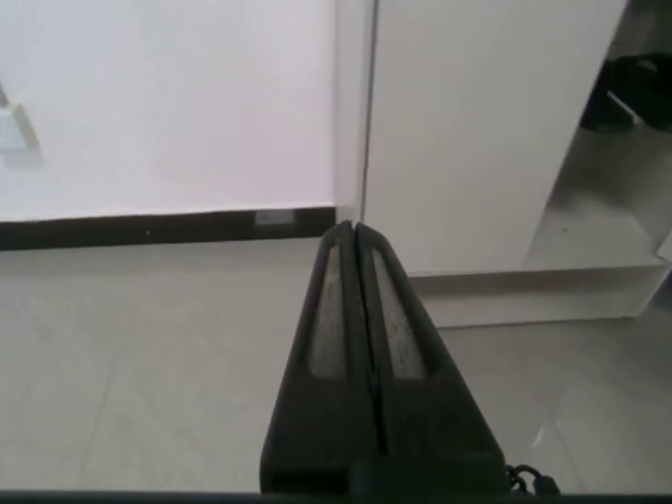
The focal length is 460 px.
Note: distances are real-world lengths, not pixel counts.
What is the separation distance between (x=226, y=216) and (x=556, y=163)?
60.5 cm

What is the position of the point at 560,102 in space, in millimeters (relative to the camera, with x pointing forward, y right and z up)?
(557, 266, 177)

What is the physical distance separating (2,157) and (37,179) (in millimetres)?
65

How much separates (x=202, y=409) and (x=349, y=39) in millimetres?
564

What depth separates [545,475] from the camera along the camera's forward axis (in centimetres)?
63.1

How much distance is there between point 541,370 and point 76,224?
90.6 centimetres

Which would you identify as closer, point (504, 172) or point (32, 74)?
point (504, 172)

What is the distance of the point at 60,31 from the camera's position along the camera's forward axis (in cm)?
69.1

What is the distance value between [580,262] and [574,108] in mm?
281

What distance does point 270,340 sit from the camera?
78.6 cm

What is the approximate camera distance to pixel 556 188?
87.4 cm

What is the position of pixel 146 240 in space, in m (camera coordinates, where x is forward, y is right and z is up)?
(0.934, -0.397, 0.025)

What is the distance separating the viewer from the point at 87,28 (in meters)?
0.694

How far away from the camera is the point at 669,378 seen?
76.8 cm

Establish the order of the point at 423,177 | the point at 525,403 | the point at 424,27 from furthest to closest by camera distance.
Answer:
the point at 525,403
the point at 423,177
the point at 424,27

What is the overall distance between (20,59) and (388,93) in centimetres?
60.6

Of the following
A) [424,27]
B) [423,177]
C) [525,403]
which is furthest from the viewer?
[525,403]

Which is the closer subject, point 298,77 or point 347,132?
point 347,132

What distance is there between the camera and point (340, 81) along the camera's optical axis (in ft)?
2.312

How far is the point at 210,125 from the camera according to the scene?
81.2 cm

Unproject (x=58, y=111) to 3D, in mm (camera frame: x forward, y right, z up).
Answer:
(763, -479, 242)

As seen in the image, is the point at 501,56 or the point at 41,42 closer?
the point at 501,56

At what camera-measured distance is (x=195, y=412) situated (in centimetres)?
68.4
